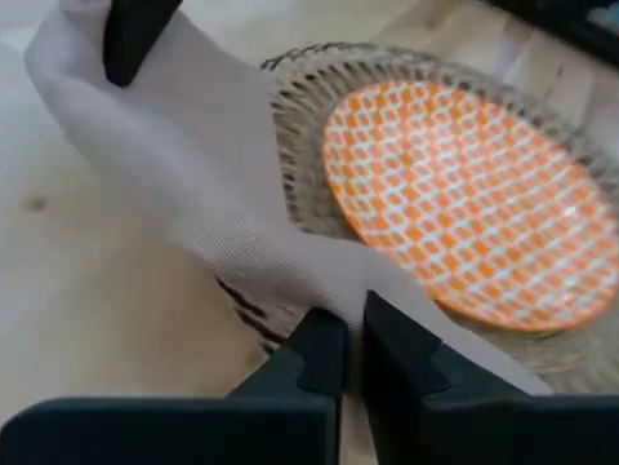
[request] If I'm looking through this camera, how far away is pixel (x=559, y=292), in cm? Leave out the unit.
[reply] 24.8
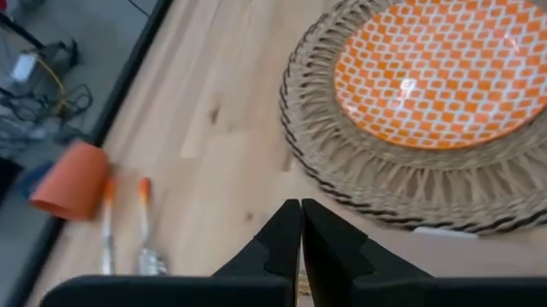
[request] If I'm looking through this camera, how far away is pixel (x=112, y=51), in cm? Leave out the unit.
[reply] 251.6
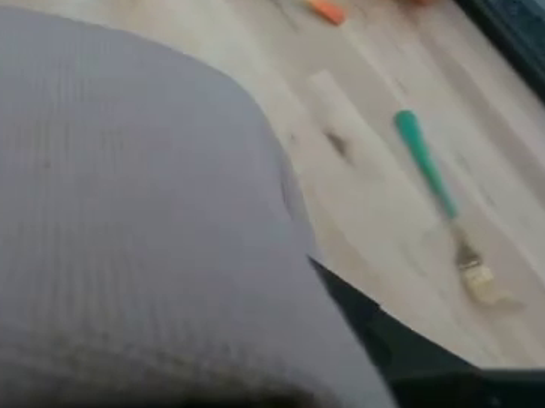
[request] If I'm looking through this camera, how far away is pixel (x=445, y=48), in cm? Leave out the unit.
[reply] 51.9
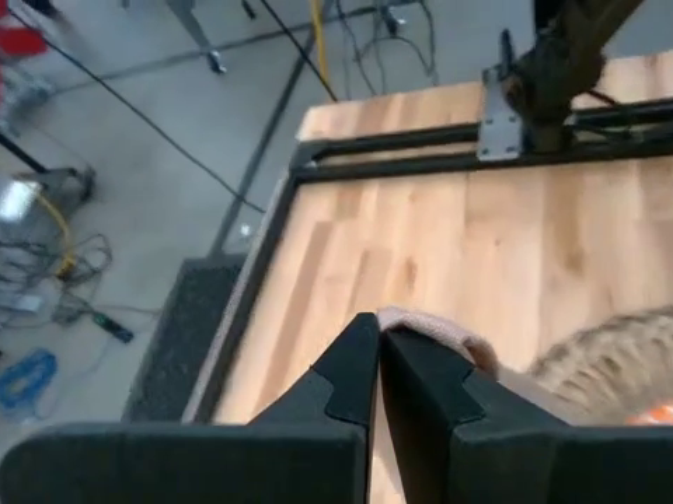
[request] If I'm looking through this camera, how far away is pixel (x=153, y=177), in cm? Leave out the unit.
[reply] 254.5
